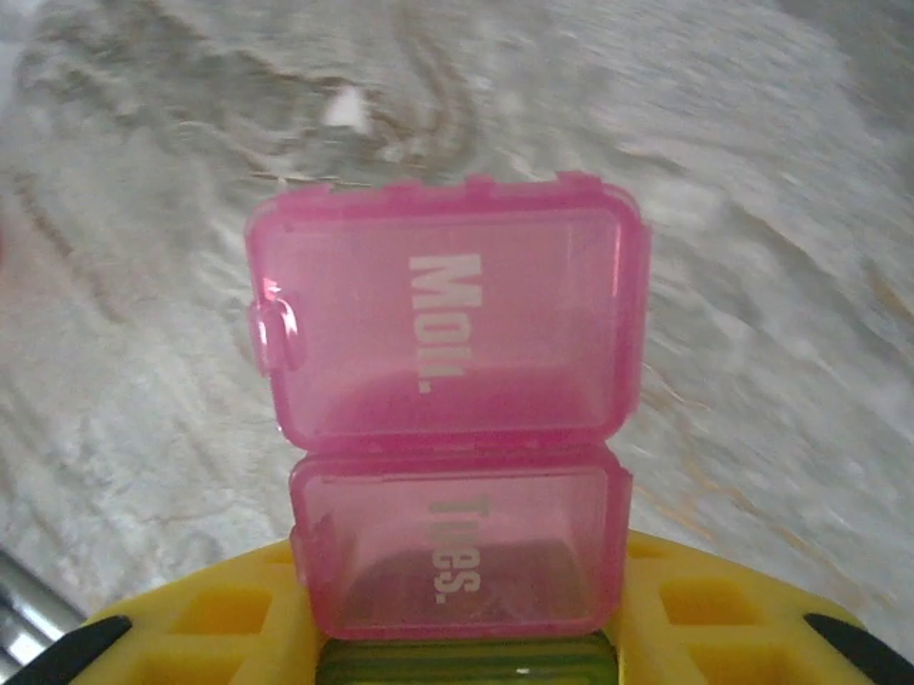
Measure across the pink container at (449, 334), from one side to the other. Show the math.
Real span ≈ 4.1 cm
Edges: (278, 414), (636, 401)
Apparent span = √((636 − 278)² + (414 − 401)²) = 358 px
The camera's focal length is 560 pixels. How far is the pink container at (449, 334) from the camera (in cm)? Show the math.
Depth = focal length × real span / apparent span = 560 × 4.1 / 358 = 6.4 cm
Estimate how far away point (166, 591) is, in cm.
7.0
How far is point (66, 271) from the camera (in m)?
0.298
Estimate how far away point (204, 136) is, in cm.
25.4
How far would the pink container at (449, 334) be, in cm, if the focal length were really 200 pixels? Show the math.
Depth = focal length × real span / apparent span = 200 × 4.1 / 358 = 2.3 cm
